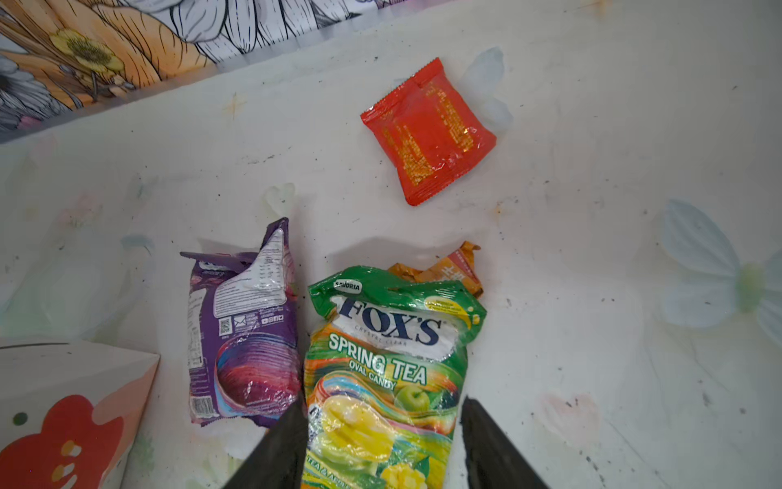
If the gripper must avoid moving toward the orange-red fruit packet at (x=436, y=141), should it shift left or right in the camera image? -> Left.
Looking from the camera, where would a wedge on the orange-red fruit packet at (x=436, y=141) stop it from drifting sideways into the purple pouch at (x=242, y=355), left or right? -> Left.
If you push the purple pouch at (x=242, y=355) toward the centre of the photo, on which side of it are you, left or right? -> Left.
